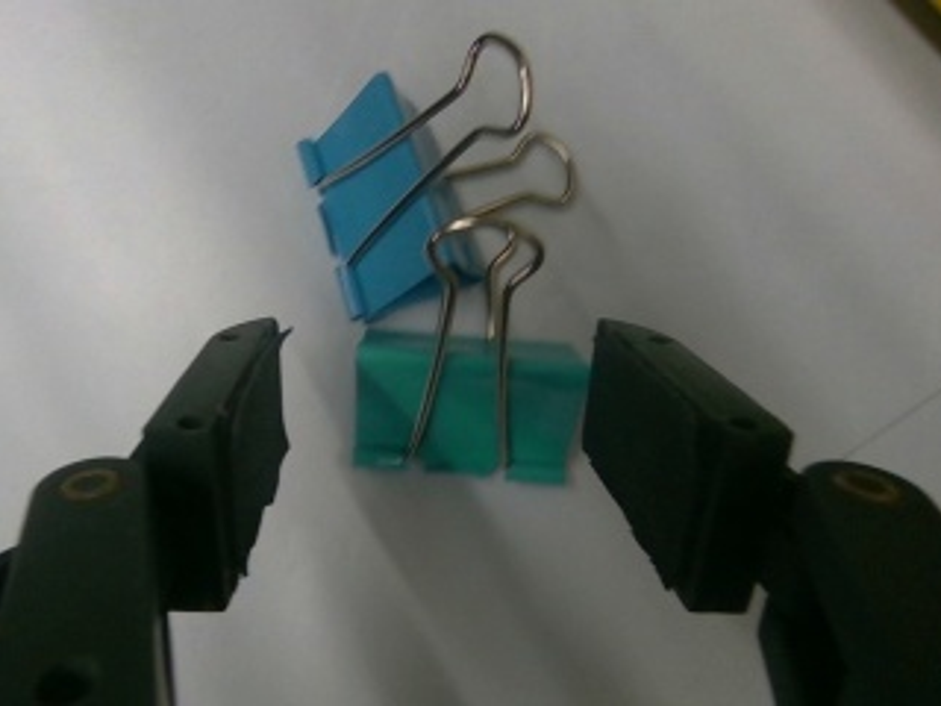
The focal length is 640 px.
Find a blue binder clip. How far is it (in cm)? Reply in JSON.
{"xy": [386, 195], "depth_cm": 12.3}
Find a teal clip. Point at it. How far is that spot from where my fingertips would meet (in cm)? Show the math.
Where the fingertips would meet: at (434, 390), depth ≈ 11.2 cm
Teal clip: at (469, 407), depth ≈ 11.8 cm
Ahead = object depth − fingertip depth = 11.8 − 11.2 = 0.6 cm
Right of the fingertips ≈ 0.7 cm
Down from the fingertips ≈ 0.4 cm
Total distance = √(ahead² + right² + down²) = √(0.6² + 0.7² + 0.4²) = 1.0 cm
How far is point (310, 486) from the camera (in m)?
0.133
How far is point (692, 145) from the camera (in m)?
0.141
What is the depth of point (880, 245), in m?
0.135
